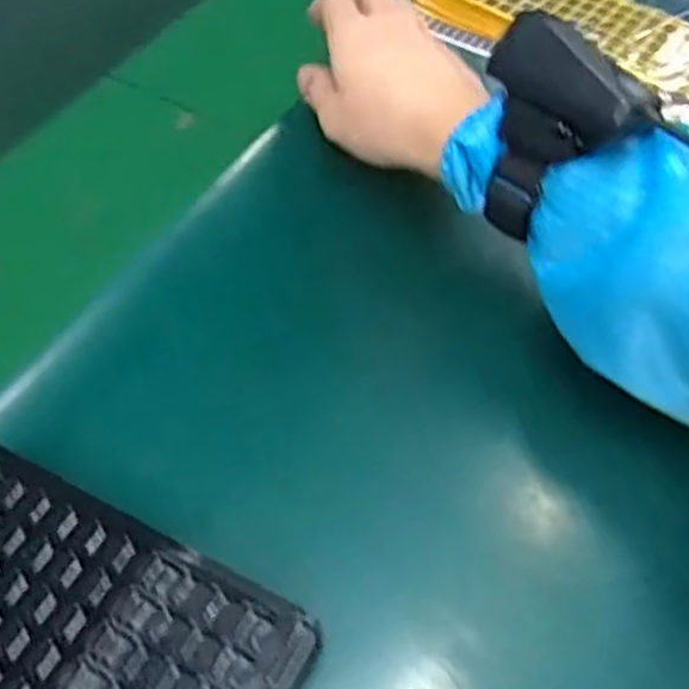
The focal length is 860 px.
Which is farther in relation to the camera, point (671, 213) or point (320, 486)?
point (320, 486)

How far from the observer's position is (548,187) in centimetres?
36.0

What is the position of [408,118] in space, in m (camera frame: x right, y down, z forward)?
(0.030, -0.106, 0.405)

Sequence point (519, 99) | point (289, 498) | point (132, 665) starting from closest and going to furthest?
1. point (132, 665)
2. point (519, 99)
3. point (289, 498)

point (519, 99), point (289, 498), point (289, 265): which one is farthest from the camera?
point (289, 265)

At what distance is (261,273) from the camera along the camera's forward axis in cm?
43.1

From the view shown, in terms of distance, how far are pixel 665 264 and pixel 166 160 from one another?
35.0 cm

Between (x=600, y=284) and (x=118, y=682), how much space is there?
0.769 feet

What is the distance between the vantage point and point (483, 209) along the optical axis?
0.384 meters

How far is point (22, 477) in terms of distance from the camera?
354 millimetres

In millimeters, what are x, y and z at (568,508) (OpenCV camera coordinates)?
(99, 72, 382)

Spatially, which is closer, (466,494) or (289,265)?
(466,494)

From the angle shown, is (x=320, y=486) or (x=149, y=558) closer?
(x=149, y=558)

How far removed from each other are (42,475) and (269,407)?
0.104m

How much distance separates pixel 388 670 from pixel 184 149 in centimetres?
35.7

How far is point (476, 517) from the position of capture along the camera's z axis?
0.391m

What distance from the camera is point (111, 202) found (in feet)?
1.786

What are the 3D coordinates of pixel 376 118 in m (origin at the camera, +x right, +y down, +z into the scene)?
(0.015, -0.109, 0.416)

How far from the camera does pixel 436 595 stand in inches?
15.10

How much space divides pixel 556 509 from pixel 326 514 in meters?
0.103

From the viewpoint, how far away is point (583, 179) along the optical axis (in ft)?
1.145

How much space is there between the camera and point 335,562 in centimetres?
38.9

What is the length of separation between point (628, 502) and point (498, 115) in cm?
17.5
